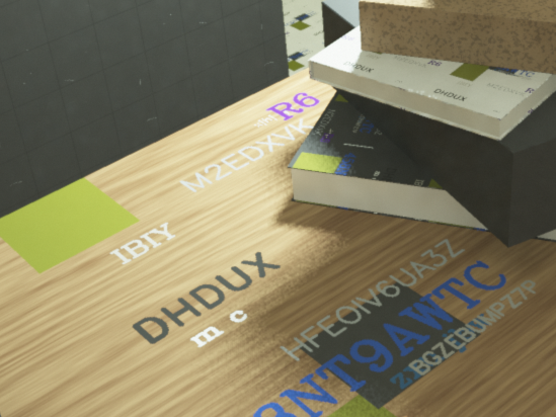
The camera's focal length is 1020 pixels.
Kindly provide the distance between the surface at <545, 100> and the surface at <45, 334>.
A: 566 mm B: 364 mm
B
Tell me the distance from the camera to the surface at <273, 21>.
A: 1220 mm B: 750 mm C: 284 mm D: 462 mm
A
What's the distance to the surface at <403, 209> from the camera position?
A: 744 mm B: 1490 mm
A
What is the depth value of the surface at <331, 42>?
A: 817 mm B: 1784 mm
A
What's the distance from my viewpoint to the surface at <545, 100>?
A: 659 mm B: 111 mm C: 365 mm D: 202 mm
A
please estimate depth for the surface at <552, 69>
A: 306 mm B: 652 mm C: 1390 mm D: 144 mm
B
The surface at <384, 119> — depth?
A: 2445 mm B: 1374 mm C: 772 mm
C
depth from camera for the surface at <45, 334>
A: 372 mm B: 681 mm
B
